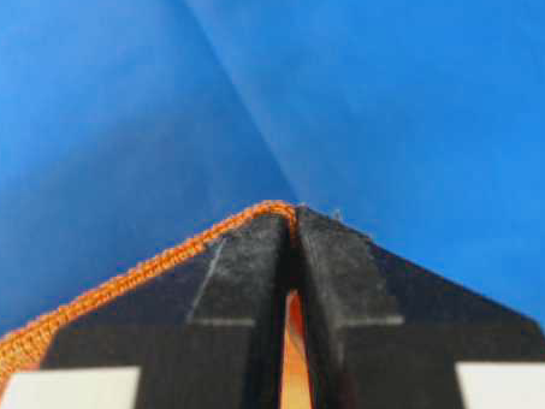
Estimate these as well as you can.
Looking at this photo, is the spot at pixel x=521, y=160 farther from the camera than the spot at pixel x=520, y=363?
yes
Is the spot at pixel x=86, y=332 or is the spot at pixel x=201, y=266 the farther one from the camera?
the spot at pixel x=201, y=266
Need the closer of the spot at pixel x=244, y=146 and the spot at pixel x=236, y=261 to the camera.
the spot at pixel x=236, y=261
Can you tell how far the spot at pixel x=444, y=167 is from the camera? No need to be exact. Don't use digits.
thirty-one centimetres
dist the spot at pixel x=520, y=363 to the spot at pixel x=244, y=146? No need to be exact. Don't use digits.
twenty-four centimetres
